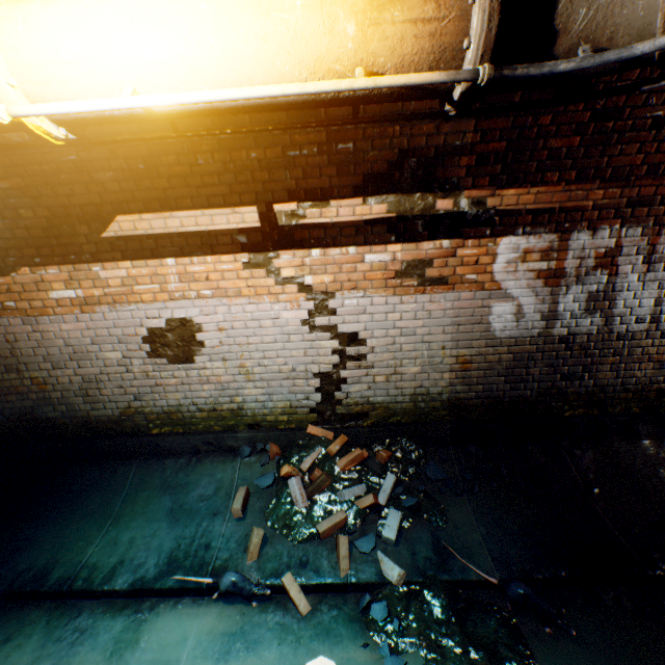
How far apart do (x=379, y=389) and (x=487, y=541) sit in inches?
69.2

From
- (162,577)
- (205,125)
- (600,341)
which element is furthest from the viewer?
(600,341)

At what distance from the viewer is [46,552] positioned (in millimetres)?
3268

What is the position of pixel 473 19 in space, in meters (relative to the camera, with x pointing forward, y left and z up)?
(1.30, -0.55, 1.23)

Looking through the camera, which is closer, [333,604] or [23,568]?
[333,604]

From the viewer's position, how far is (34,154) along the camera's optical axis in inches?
115

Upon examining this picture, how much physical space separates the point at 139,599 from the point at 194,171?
384cm

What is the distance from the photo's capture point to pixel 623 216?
324 cm

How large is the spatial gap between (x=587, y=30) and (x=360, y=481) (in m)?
3.73

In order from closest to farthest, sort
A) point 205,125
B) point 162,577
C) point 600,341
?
point 205,125 < point 162,577 < point 600,341

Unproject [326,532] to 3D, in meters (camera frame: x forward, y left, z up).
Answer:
(3.19, 0.05, -1.92)

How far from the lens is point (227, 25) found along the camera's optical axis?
1.33m

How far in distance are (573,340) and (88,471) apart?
580cm

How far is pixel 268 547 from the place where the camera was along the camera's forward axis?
3174 millimetres

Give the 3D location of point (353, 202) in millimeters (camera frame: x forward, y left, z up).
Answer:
(3170, -203, 1243)

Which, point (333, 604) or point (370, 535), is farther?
point (370, 535)

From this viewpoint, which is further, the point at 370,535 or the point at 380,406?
the point at 380,406

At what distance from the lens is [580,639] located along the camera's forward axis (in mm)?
2449

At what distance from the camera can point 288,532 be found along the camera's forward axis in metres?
3.26

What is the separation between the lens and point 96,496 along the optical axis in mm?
3762

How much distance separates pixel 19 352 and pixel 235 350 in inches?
99.2

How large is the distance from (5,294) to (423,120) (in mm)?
4503

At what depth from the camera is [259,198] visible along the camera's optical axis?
3182 mm
